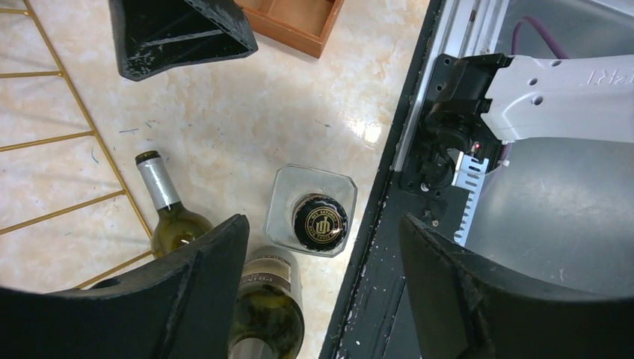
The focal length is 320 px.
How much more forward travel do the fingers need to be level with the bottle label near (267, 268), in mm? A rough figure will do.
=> Estimated 51 mm.
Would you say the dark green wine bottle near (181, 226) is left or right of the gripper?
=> Hmm, left.
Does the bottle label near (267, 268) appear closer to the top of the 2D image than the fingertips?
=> No.
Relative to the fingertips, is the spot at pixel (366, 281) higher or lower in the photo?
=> In the photo, the spot at pixel (366, 281) appears lower than the fingertips.
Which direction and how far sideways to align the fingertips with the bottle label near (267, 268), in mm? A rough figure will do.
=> 52 mm left to line up with the bottle label near (267, 268).
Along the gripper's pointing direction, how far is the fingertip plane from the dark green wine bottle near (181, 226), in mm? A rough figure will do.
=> That'd be 114 mm.
